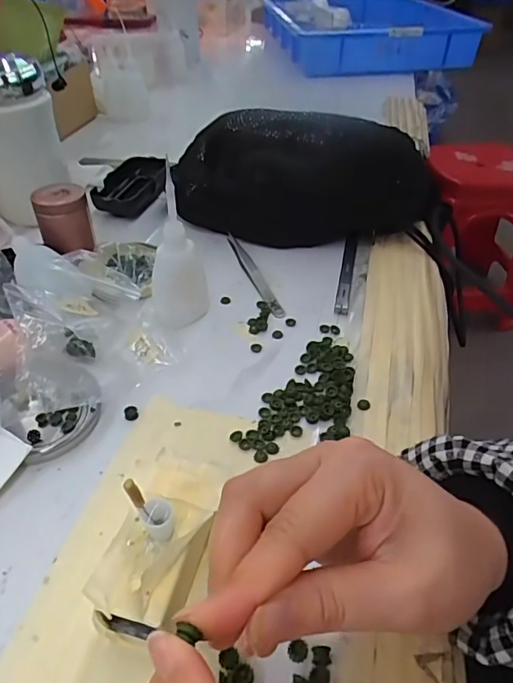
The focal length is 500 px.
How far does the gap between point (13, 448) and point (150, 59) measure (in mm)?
853

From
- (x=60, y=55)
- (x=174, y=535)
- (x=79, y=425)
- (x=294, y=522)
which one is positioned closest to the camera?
(x=294, y=522)

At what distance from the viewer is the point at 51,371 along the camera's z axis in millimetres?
332

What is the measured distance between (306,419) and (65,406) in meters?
0.156

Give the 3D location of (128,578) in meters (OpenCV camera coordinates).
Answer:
(-0.055, 0.102, 0.216)

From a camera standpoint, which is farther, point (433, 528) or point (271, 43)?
point (271, 43)

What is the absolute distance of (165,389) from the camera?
33.7cm

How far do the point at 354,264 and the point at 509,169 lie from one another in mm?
1280

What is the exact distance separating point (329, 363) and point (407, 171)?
0.767 ft

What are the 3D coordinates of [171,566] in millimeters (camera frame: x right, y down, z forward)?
(-37, 98, 220)

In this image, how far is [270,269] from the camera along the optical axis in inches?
17.90

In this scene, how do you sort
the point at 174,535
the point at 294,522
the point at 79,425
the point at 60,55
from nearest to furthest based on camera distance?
the point at 294,522 → the point at 174,535 → the point at 79,425 → the point at 60,55

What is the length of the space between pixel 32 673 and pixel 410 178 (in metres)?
0.473

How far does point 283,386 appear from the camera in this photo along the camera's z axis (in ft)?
1.139

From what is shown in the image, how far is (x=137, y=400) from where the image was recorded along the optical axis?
0.331 meters

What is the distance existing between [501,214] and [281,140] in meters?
1.202

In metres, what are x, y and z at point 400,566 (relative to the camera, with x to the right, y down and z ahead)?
(0.049, 0.077, 0.172)

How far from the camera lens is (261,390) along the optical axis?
1.131 feet

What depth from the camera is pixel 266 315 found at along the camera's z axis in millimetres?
405

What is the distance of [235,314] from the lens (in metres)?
0.407

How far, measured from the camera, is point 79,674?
218 mm

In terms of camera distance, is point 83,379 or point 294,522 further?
point 83,379
